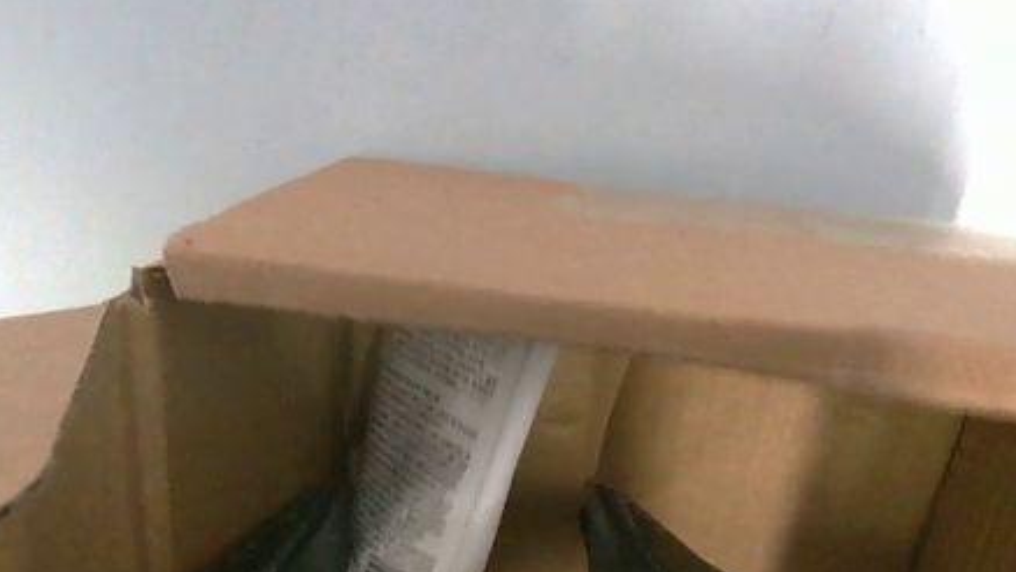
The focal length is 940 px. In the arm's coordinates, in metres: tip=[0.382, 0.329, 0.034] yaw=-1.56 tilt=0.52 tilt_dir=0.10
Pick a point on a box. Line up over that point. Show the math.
Box: at (933, 433)
Where the gripper would land: (474, 503)
Offset right in the image ≈ 0.077 m
Offset up in the image ≈ 0.006 m
Image right, in the arm's axes = (cos(yaw), sin(yaw)) = (cos(-1.56), sin(-1.56)) = (0.011, -1.000)
Image up, in the arm's axes = (-sin(yaw), cos(yaw)) = (1.000, 0.011)
Move = offset right × image right + offset up × image up = 0.077 × (0.011, -1.000) + 0.006 × (1.000, 0.011) = (0.007, -0.077) m
Goal = tip + move = (0.382, 0.329) + (0.007, -0.077) = (0.389, 0.252) m
Length of the move = √(0.007² + (-0.077)²) = 0.077 m
Lined up before the move (within 0.02 m)? 0.077 ≥ 0.02, so no
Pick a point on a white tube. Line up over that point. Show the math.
White tube: at (456, 396)
Where the gripper would land: (474, 503)
Offset right in the image ≈ -0.001 m
Offset up in the image ≈ 0.025 m
Image right, in the arm's axes = (cos(yaw), sin(yaw)) = (cos(-1.56), sin(-1.56)) = (0.011, -1.000)
Image up, in the arm's axes = (-sin(yaw), cos(yaw)) = (1.000, 0.011)
Move = offset right × image right + offset up × image up = -0.001 × (0.011, -1.000) + 0.025 × (1.000, 0.011) = (0.025, 0.001) m
Goal = tip + move = (0.382, 0.329) + (0.025, 0.001) = (0.407, 0.330) m
Length of the move = √(0.025² + 0.001²) = 0.025 m
Lined up before the move (within 0.02 m)? 0.025 ≥ 0.02, so no
